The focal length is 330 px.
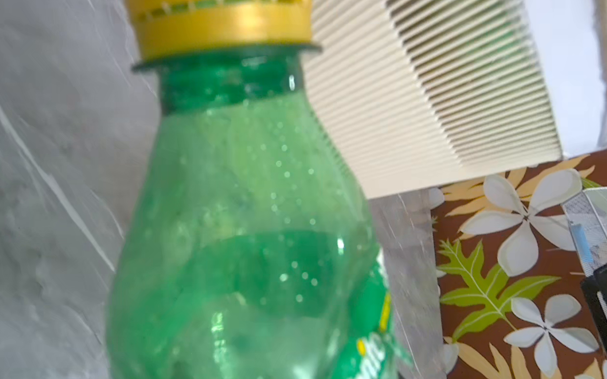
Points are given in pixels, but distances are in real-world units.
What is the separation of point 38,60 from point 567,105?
0.33 m

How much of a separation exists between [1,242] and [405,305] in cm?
57.3

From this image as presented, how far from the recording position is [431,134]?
23.6 cm

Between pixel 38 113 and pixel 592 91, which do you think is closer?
pixel 592 91

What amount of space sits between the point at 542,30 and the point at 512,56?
16 millimetres

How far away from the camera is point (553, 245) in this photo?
2.415 ft

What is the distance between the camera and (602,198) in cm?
63.2

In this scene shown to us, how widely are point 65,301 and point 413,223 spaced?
66.1 cm

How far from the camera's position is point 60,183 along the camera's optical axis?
211mm

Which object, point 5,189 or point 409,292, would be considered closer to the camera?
point 5,189

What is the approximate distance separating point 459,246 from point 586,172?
299 mm

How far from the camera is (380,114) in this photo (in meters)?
0.23

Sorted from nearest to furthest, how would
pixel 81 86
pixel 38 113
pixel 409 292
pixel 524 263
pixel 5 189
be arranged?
pixel 5 189 < pixel 38 113 < pixel 81 86 < pixel 409 292 < pixel 524 263

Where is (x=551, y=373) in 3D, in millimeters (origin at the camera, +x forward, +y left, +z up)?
(642, -470, -329)

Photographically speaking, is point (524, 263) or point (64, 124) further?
point (524, 263)

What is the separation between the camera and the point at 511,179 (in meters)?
0.86

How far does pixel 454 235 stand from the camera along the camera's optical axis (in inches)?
34.71

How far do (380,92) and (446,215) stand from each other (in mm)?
786

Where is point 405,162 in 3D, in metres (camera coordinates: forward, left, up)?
(0.262, -0.078, 0.019)

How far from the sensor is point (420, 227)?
76.4 centimetres

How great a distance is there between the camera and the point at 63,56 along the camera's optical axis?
0.23 metres

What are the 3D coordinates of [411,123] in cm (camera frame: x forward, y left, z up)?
(23.2, -7.3, 4.2)

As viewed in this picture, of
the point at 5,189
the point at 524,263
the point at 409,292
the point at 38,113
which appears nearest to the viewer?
the point at 5,189
